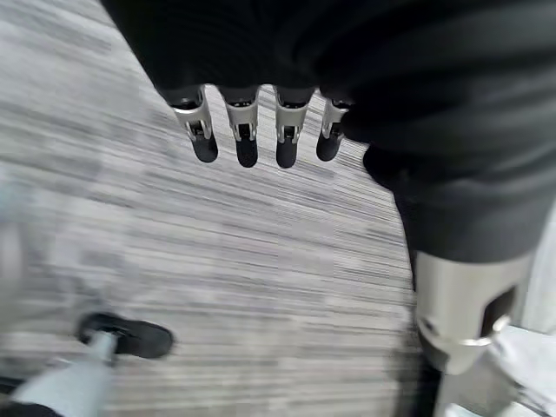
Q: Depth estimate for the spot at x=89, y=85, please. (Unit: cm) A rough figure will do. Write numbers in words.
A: Fifty-two centimetres
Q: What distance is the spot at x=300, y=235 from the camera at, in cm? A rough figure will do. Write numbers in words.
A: Seventy-two centimetres
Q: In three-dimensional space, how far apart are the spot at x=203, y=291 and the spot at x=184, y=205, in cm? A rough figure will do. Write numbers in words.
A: Twenty centimetres
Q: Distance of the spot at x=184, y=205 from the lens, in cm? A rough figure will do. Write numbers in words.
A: Sixty centimetres
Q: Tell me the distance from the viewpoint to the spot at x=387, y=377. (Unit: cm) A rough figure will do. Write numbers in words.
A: Eighty-eight centimetres
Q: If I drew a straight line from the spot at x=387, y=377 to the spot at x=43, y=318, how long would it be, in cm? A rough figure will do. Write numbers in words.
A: Ninety-two centimetres
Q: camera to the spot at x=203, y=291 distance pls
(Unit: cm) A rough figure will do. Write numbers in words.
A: Sixty-three centimetres
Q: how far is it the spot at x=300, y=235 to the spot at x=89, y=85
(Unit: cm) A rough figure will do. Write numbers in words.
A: Fifty-five centimetres
